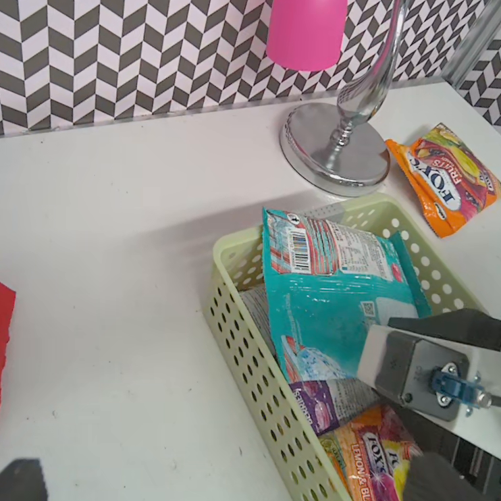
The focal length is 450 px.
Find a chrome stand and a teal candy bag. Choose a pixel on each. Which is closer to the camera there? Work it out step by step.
Chrome stand: pixel (333, 149), depth: about 59.1 cm
Teal candy bag: pixel (342, 284), depth: about 37.5 cm
Compare the depths: 37.5 < 59.1
Closer: teal candy bag
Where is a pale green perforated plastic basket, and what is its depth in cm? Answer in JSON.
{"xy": [279, 427], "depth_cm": 32.8}
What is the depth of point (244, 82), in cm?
61.7
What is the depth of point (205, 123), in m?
0.600
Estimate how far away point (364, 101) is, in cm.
52.6
